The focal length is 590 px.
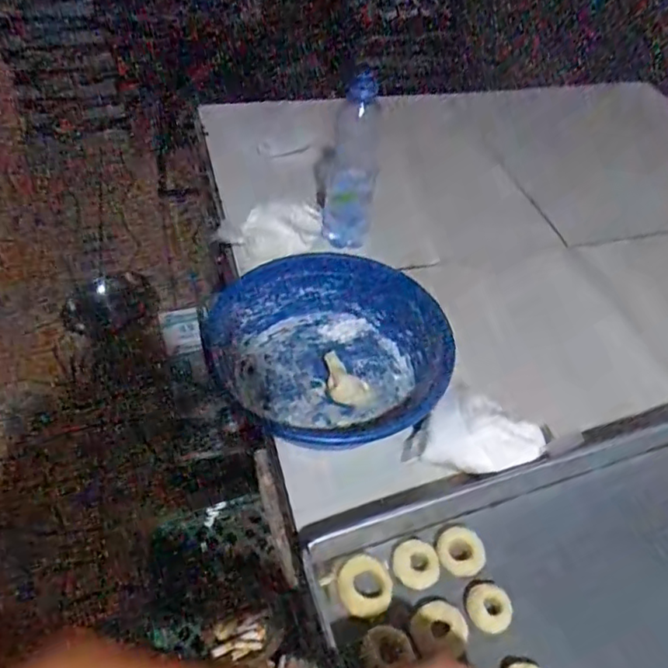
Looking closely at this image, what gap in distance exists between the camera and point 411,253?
0.874 meters

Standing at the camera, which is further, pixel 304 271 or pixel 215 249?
pixel 215 249

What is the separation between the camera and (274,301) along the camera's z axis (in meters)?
0.718

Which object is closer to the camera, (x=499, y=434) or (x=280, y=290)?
(x=499, y=434)

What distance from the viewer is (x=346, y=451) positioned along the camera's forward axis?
62.3 centimetres

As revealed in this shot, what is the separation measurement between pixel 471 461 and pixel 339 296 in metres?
0.264

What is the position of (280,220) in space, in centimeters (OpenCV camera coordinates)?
(-7.5, -15.6, 81.3)

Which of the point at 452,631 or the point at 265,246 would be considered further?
the point at 265,246

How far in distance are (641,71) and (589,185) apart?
0.150 meters

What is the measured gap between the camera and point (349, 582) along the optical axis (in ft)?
1.709

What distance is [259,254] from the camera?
2.734 feet

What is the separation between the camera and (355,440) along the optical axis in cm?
63.4

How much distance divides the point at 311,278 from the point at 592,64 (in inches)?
17.26

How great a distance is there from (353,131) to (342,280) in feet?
0.627

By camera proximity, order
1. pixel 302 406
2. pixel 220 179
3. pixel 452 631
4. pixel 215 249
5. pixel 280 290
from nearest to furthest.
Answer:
1. pixel 452 631
2. pixel 302 406
3. pixel 280 290
4. pixel 215 249
5. pixel 220 179

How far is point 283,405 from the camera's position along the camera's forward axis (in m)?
0.647

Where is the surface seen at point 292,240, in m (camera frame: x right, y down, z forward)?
(-0.059, -0.132, 0.829)

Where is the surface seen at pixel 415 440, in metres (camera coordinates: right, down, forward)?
(0.084, 0.111, 0.610)

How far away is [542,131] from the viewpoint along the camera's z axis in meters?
0.775

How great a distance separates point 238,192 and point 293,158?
0.555 feet

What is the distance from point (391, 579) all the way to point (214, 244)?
50.1 cm

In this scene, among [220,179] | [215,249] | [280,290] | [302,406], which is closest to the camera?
[302,406]

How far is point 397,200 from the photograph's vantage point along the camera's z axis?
0.812 metres
